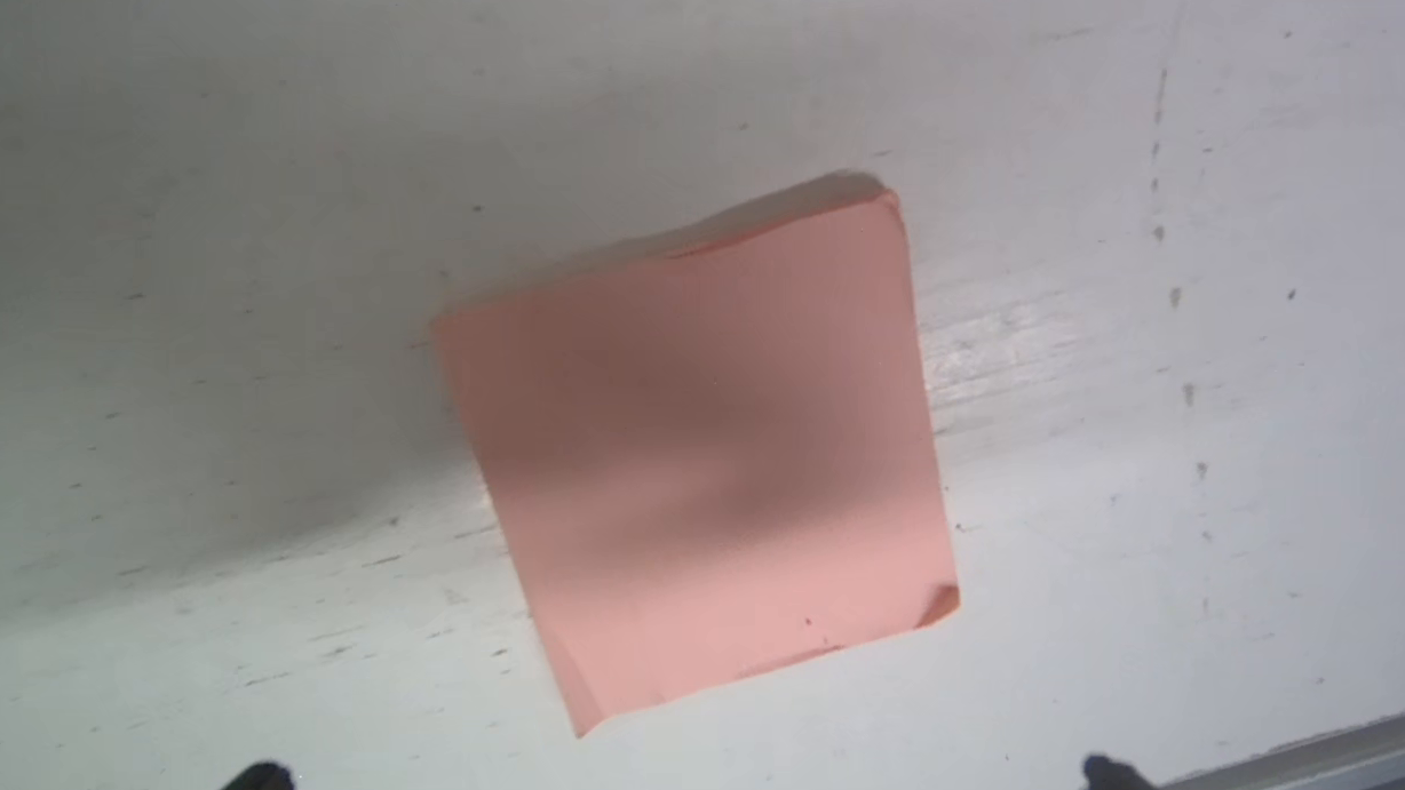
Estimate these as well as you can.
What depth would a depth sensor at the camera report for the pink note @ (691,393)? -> 0.132 m
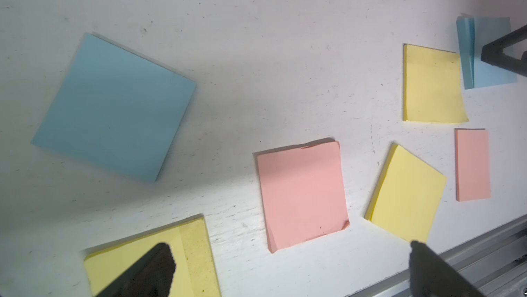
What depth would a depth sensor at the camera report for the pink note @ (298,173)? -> 0.205 m
